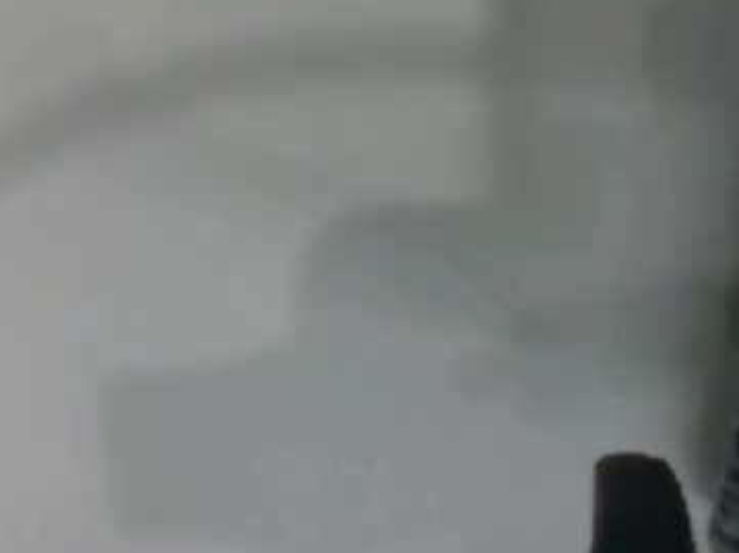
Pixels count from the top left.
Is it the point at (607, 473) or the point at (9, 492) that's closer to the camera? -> the point at (607, 473)
